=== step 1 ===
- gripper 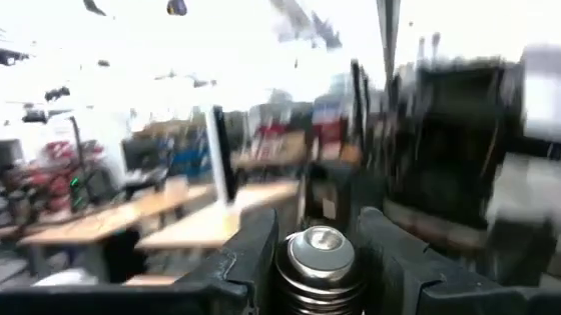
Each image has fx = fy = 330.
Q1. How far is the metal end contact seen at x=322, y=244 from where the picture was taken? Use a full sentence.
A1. The metal end contact seen at x=322, y=244 appears at a camera distance of 3.5 inches.

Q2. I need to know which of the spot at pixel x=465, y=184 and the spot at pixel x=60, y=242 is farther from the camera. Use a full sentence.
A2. For the spot at pixel x=465, y=184 versus the spot at pixel x=60, y=242, the deeper object is the spot at pixel x=60, y=242.

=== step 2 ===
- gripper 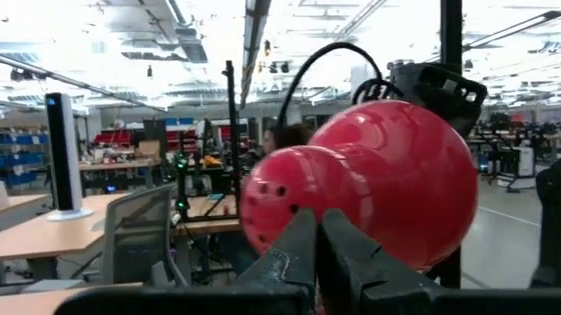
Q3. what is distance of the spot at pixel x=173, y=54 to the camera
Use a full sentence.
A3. From where the picture was taken, the spot at pixel x=173, y=54 is about 202.2 inches away.

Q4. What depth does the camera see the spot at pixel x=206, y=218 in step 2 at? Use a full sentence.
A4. The photo places the spot at pixel x=206, y=218 in step 2 at a depth of 86.7 inches.

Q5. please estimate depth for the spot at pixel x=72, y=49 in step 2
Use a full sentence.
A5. Seen from the camera, the spot at pixel x=72, y=49 in step 2 lies at a depth of 189.9 inches.

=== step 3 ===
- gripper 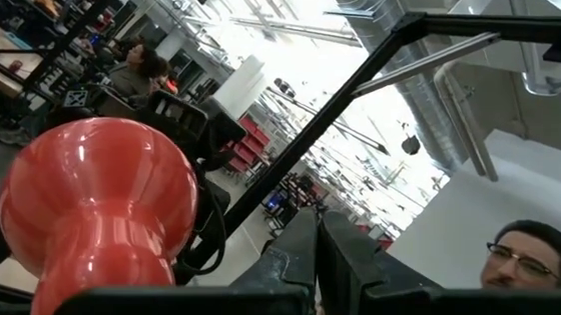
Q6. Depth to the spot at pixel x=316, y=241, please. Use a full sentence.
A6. From the look of it, the spot at pixel x=316, y=241 is 3.2 inches from the camera.

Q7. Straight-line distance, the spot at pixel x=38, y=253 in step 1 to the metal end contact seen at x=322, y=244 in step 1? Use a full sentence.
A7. The metal end contact seen at x=322, y=244 in step 1 lies at a distance from the spot at pixel x=38, y=253 in step 1 of about 153.0 inches.

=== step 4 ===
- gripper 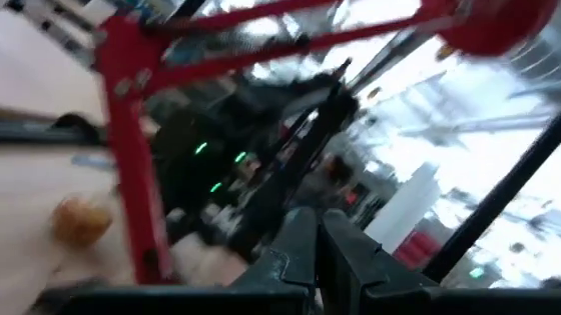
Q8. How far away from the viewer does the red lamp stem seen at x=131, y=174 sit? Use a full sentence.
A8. The depth of the red lamp stem seen at x=131, y=174 is 8.4 inches.

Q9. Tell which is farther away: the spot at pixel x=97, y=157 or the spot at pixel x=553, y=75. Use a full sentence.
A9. Between the spot at pixel x=97, y=157 and the spot at pixel x=553, y=75, the one lying at greater depth is the spot at pixel x=553, y=75.

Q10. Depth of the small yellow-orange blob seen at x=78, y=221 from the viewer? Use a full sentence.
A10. The camera is separated from the small yellow-orange blob seen at x=78, y=221 by 14.6 inches.

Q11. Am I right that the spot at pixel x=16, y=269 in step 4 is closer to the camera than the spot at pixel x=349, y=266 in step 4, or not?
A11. No

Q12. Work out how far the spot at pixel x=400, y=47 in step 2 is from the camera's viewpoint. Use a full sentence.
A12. From the lens, the spot at pixel x=400, y=47 in step 2 is about 195.4 inches away.

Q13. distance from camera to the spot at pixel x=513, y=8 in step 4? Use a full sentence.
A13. Along the camera's viewing axis, the spot at pixel x=513, y=8 in step 4 is 9.9 inches out.

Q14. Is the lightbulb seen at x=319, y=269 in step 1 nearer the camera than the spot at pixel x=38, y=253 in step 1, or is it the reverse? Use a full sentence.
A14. Of the lightbulb seen at x=319, y=269 in step 1 and the spot at pixel x=38, y=253 in step 1, the camera is closer to the lightbulb seen at x=319, y=269 in step 1.

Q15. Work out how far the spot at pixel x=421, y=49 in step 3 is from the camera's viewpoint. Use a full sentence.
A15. In camera coordinates, the spot at pixel x=421, y=49 in step 3 has a depth of 114.7 inches.

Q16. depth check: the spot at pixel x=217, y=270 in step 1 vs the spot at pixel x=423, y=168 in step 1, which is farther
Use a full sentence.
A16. Of the spot at pixel x=217, y=270 in step 1 and the spot at pixel x=423, y=168 in step 1, the camera is farther from the spot at pixel x=423, y=168 in step 1.

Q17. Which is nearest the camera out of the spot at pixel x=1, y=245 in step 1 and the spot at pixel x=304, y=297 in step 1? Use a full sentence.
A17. For the spot at pixel x=1, y=245 in step 1 versus the spot at pixel x=304, y=297 in step 1, closer to the camera is the spot at pixel x=304, y=297 in step 1.

